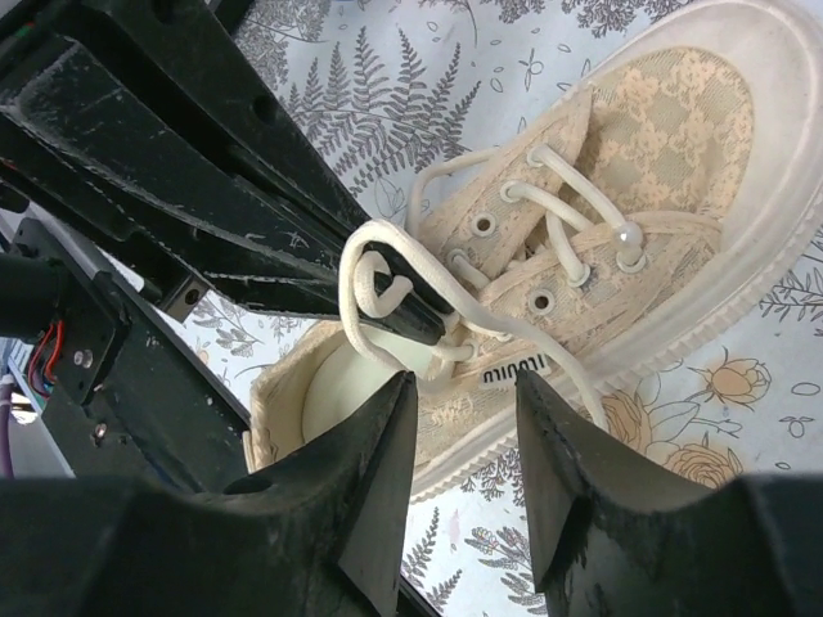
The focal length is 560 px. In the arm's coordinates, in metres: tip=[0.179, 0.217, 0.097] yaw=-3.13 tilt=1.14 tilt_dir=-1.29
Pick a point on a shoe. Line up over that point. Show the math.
Shoe: pixel (680, 160)
Where the gripper would land: (580, 396)
Gap right in the picture ≈ 0.052 m
Gap up in the picture ≈ 0.076 m
Picture right, in the arm's axes = (cos(yaw), sin(yaw)) = (cos(-3.13), sin(-3.13)) = (-1.000, -0.012)
Picture up, in the arm's axes = (-sin(yaw), cos(yaw)) = (0.012, -1.000)
Move = gap right × picture right + gap up × picture up = 0.052 × (-1.000, -0.012) + 0.076 × (0.012, -1.000) = (-0.051, -0.077) m
Target = tip + move = (0.179, 0.217) + (-0.051, -0.077) = (0.128, 0.140) m
Distance to move = √((-0.051)² + (-0.077)²) = 0.092 m
Lined up to begin with (within 0.02 m)? 0.092 ≥ 0.02, so no
